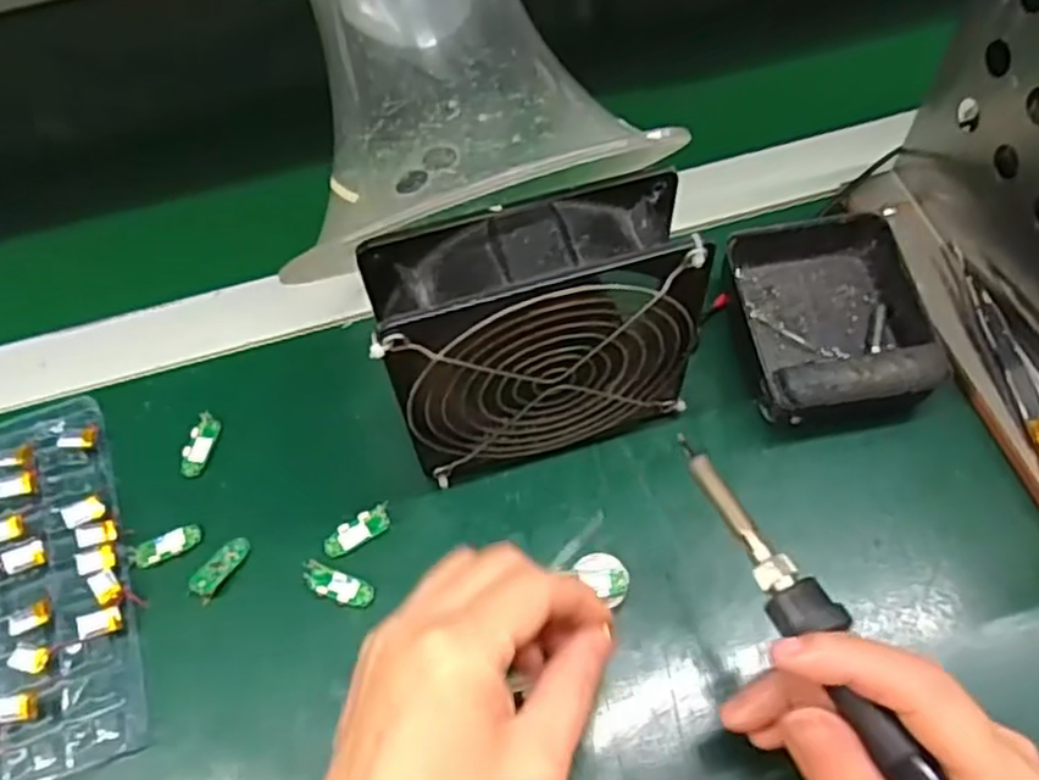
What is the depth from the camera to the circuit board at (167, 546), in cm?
35.8
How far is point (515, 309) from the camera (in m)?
0.307
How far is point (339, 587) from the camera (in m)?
0.343
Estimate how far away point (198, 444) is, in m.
0.382
